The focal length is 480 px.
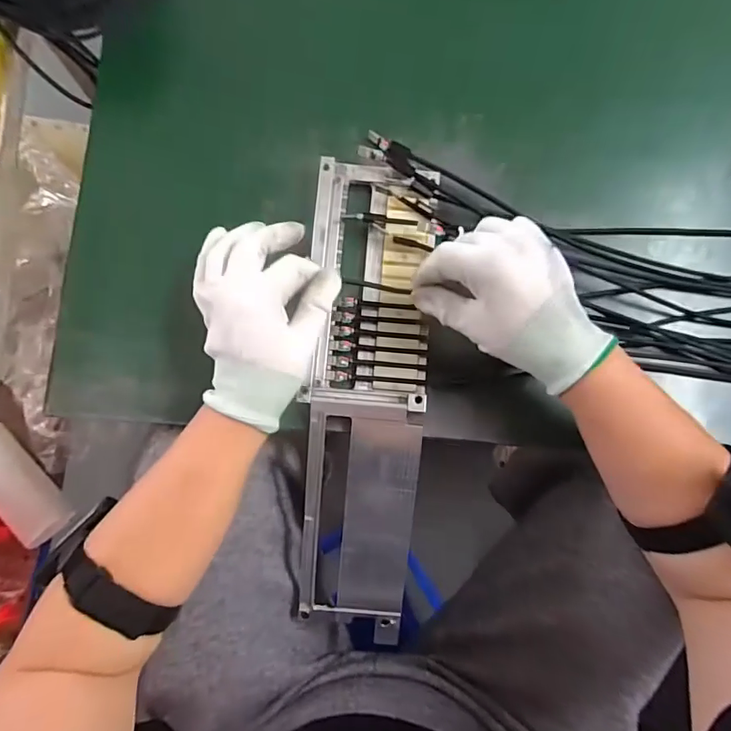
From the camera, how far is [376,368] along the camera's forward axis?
37.7 cm

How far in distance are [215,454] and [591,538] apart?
0.304 meters

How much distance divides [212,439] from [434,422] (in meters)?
0.168

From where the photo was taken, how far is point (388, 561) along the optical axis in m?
0.390

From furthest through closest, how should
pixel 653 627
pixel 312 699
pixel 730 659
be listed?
pixel 312 699, pixel 653 627, pixel 730 659

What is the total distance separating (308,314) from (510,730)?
0.389 meters

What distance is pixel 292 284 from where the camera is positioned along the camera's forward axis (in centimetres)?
33.1

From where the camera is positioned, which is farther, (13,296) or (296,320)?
(13,296)

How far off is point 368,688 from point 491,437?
243 mm

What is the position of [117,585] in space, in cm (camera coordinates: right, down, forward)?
(-15.9, 14.1, 30.1)

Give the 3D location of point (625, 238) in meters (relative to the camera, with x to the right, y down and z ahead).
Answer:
(0.304, -0.148, 0.562)

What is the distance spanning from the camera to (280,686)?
394mm

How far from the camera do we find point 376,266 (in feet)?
1.293

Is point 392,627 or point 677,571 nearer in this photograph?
point 677,571

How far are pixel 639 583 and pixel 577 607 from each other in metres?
0.051

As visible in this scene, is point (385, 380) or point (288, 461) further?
point (288, 461)

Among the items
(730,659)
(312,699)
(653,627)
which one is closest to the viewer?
(730,659)

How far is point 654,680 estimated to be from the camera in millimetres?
380

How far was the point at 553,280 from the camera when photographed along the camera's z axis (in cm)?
30.7

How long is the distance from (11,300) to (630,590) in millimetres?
815

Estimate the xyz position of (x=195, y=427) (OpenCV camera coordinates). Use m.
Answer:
(-0.119, 0.044, 0.335)

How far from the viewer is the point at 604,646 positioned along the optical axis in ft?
1.186

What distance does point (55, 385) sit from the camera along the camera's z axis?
377 mm
